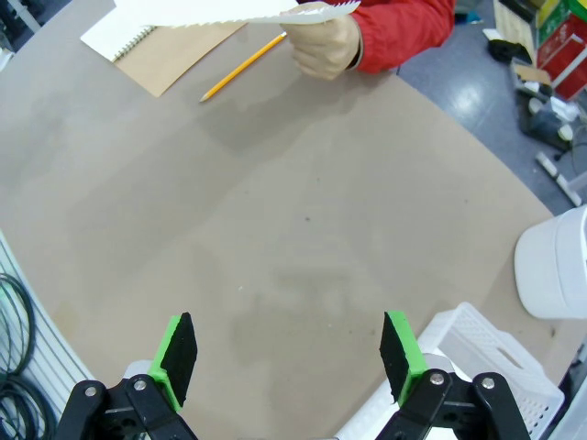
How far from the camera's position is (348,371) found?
356mm

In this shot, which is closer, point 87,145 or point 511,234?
point 511,234

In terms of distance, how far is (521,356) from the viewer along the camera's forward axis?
285mm

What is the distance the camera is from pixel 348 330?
36.7cm

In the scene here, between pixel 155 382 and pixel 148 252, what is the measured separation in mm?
330

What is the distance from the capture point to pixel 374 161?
41.1cm

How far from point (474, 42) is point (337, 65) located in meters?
1.796

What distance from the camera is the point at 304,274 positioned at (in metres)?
0.382

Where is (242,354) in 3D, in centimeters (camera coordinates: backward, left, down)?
(-36.2, 5.9, 14.6)

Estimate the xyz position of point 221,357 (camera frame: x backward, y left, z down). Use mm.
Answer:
(-362, 84, 151)

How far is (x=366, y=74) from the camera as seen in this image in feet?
1.447

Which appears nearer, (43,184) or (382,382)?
(382,382)

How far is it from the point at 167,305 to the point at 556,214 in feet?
5.649

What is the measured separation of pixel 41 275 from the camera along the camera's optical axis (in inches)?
15.07

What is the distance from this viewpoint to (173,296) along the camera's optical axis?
377mm

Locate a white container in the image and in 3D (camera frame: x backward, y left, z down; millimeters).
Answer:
(555,275), at (-289, -292, 54)

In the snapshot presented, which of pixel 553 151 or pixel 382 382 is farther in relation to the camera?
pixel 553 151

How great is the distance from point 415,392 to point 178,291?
0.343m
